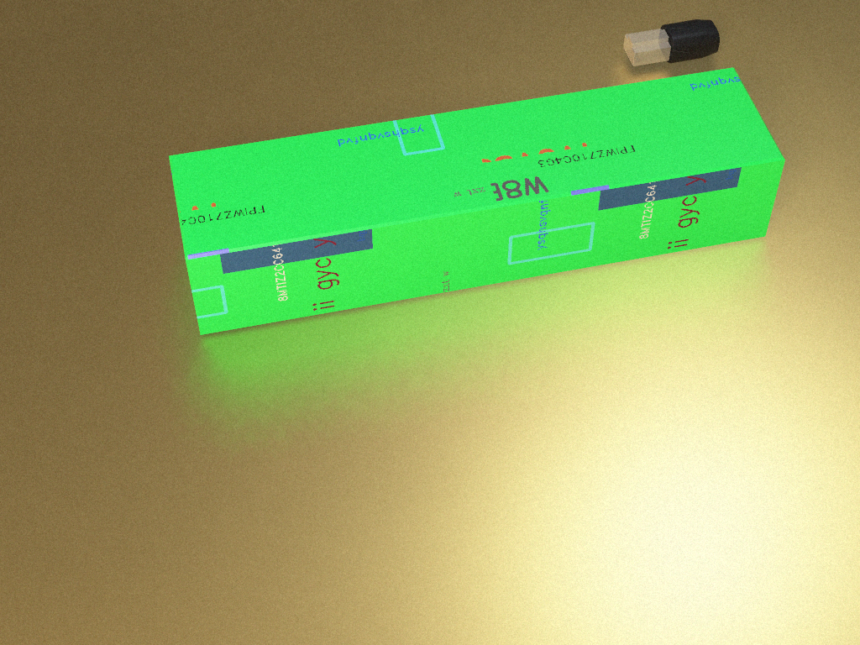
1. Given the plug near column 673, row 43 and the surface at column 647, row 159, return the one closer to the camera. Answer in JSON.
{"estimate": "surface at column 647, row 159"}
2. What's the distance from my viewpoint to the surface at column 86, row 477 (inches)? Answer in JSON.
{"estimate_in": 17.3}
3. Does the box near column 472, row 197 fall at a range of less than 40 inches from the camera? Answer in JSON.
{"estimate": true}
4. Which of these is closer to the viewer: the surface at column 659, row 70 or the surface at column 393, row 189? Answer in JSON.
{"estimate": "surface at column 393, row 189"}
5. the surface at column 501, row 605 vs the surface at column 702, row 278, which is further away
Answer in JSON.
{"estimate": "surface at column 702, row 278"}
